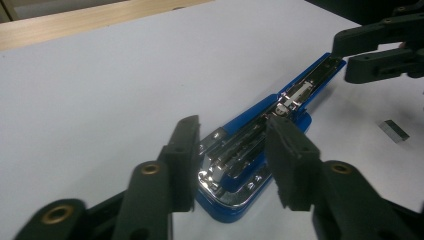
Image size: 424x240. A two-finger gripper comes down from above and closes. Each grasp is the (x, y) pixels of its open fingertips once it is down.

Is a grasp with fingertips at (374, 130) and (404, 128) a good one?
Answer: Yes

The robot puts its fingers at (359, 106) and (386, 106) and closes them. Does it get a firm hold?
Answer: No

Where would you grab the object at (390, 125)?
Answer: [[372, 117], [414, 148]]

